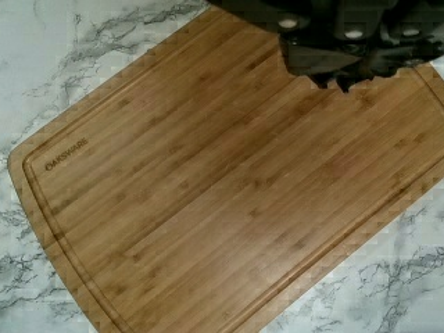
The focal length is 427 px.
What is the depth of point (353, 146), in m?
0.432
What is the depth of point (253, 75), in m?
0.451
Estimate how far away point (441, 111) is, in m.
0.437
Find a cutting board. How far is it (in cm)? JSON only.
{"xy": [247, 180], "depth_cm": 42.7}
